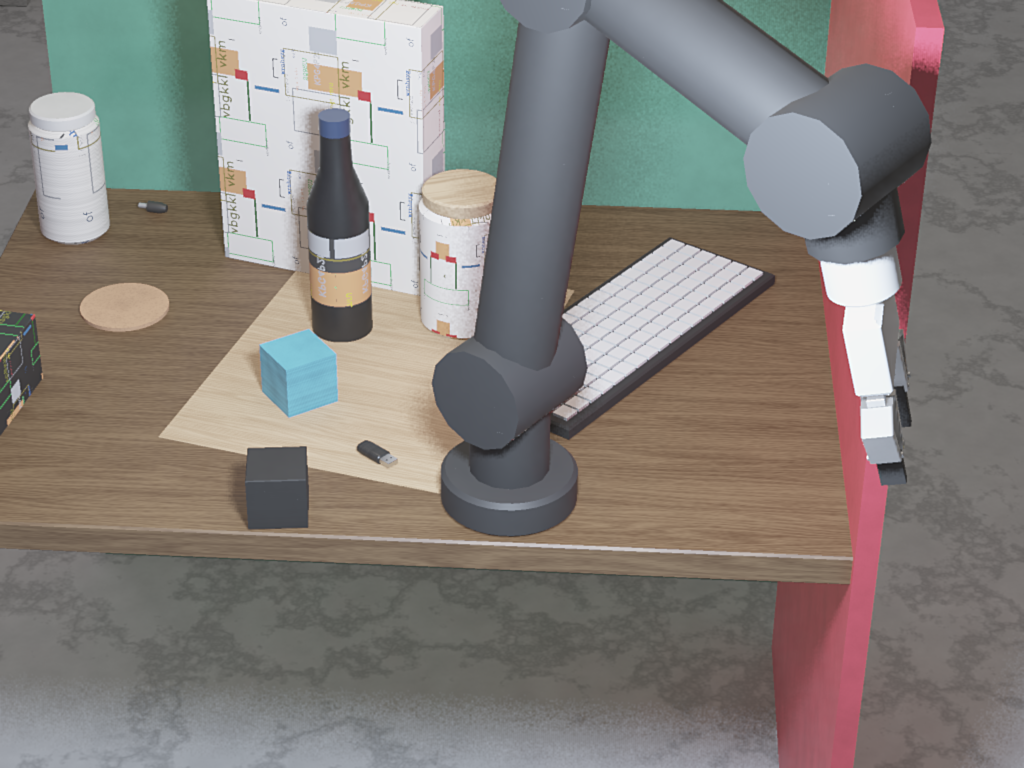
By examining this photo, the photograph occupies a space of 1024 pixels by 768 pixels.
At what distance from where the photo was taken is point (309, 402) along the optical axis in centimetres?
205.4

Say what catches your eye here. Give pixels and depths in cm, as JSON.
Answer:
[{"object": "plug", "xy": [376, 453], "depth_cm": 198.5}, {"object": "keyboard", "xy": [650, 322], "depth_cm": 216.4}]

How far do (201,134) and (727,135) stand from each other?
0.603m

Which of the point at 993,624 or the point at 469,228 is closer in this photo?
the point at 469,228

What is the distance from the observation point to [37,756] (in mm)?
2560

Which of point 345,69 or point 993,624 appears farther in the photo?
point 993,624

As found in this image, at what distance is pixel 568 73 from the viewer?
1.655m

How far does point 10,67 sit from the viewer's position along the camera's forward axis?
414.0 cm

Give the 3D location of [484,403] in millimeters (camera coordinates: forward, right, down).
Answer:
(1835, -23, 16)

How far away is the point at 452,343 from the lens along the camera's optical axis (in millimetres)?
2161

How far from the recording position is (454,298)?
7.004 ft

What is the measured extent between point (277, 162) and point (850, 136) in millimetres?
883

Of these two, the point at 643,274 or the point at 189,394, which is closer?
the point at 189,394

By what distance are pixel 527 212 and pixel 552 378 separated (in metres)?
0.174

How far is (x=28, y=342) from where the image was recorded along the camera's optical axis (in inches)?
80.96

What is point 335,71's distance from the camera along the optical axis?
2134 mm

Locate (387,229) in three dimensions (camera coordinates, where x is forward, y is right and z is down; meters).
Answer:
(2.208, -0.124, -0.154)

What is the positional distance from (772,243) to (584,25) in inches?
29.36
